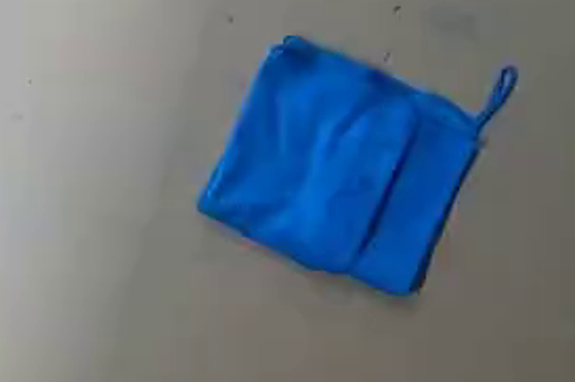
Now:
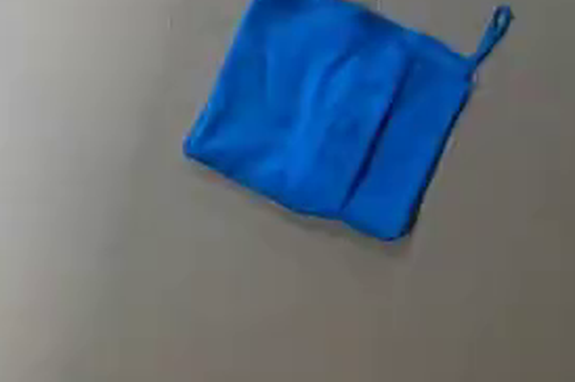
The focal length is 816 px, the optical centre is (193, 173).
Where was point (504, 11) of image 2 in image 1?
[510, 71]
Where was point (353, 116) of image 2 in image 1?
[363, 174]
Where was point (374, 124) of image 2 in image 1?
[384, 182]
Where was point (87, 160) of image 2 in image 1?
[103, 215]
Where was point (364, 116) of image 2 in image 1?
[374, 174]
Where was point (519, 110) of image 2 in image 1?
[526, 168]
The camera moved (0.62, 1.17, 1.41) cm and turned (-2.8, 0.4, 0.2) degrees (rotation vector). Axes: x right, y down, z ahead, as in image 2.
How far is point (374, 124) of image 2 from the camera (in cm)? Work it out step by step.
In image 1: (384, 182)
Lens distortion: small
With the camera's turn undone = (384, 182) rotated by (2.8, -0.4, -0.2) degrees = (378, 141)
Shift in y = 141 - 124 = 17 px
Pixels from centre = 141 - 173 = -32 px
Depth = (focal length × move down - pixels from centre × move ahead) / shift = (816 × 1.17 - (-32) × 1.41) / 17 = (954.72 - (-45.12)) / 17 = 999.84 / 17 = 58.8 cm
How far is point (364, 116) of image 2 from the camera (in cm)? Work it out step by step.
In image 1: (374, 174)
Lens distortion: small
With the camera's turn undone = (374, 174) rotated by (2.8, -0.4, -0.2) degrees = (368, 133)
Shift in y = 133 - 116 = 17 px
Pixels from centre = 133 - 173 = -40 px
Depth = (focal length × move down - pixels from centre × move ahead) / shift = (816 × 1.17 - (-40) × 1.41) / 17 = (954.72 - (-56.4)) / 17 = 1011.12 / 17 = 59.5 cm
